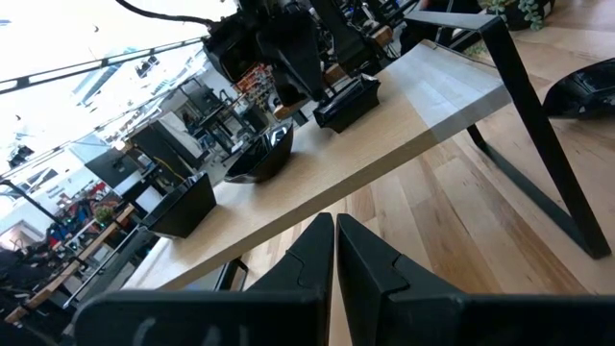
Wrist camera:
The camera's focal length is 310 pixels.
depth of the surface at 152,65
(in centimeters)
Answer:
around 321.5cm
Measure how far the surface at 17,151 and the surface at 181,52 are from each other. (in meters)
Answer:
around 1.732m
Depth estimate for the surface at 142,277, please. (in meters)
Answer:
around 0.340m
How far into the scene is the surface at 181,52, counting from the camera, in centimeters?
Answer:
around 325.5cm
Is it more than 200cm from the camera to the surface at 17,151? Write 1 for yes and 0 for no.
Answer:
1
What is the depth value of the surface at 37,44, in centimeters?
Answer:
around 278.6cm
